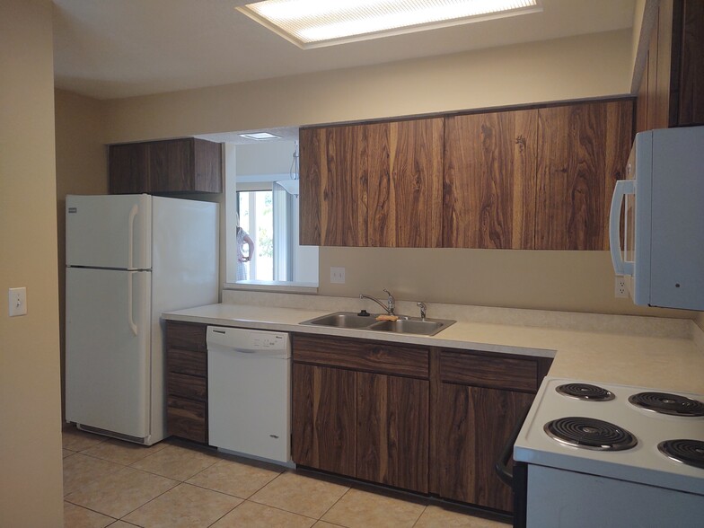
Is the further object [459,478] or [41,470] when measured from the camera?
[459,478]

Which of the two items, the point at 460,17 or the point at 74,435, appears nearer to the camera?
the point at 460,17

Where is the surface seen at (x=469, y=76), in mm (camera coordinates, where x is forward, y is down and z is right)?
(2865, -997, 624)

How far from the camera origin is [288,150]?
6336 millimetres

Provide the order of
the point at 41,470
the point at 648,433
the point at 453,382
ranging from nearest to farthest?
1. the point at 648,433
2. the point at 41,470
3. the point at 453,382

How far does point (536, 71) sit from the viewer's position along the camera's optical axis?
2.72 meters

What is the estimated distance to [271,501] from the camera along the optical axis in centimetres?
279

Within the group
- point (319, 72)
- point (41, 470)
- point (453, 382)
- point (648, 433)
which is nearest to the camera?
point (648, 433)

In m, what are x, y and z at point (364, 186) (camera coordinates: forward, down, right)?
(3.14, -0.45, 0.07)

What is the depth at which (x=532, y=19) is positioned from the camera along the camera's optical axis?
2439 millimetres

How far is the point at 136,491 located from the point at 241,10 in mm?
2476

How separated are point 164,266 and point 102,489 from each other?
1.34 metres

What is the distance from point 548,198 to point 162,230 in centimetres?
233

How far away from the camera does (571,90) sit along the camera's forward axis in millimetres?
2646

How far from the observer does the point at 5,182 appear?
2074 mm

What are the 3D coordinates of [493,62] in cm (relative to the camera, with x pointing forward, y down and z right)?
(281, -105, 74)

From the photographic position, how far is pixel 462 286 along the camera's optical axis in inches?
127

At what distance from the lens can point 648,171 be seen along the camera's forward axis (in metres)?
1.17

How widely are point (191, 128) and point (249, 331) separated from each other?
1.52 metres

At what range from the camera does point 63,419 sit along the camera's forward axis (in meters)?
3.76

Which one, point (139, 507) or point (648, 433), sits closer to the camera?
point (648, 433)

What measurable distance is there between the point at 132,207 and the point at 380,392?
1.88 meters

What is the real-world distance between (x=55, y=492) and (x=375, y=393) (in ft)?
4.98
